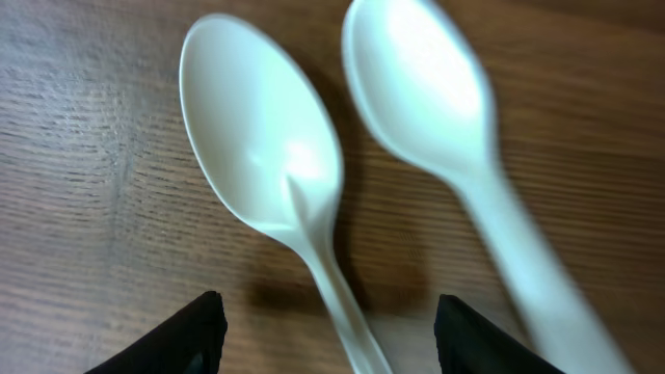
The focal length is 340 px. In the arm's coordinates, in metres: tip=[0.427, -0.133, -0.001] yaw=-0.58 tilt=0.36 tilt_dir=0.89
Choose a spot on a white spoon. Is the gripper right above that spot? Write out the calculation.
White spoon: pixel (257, 121)
Going straight down, the gripper lands at: (327, 297)
Offset right in the image ≈ -0.019 m
Offset up in the image ≈ 0.053 m
Image right, in the arm's axes = (cos(yaw), sin(yaw)) = (cos(-0.58), sin(-0.58)) = (0.836, -0.548)
Image up, in the arm's axes = (-sin(yaw), cos(yaw)) = (0.548, 0.836)
Move = offset right × image right + offset up × image up = -0.019 × (0.836, -0.548) + 0.053 × (0.548, 0.836) = (0.013, 0.055) m
Goal = tip + move = (0.427, -0.133) + (0.013, 0.055) = (0.440, -0.078) m
Length of the move = √(0.013² + 0.055²) = 0.057 m
Lined up (within 0.02 m)? 0.057 ≥ 0.02, so no
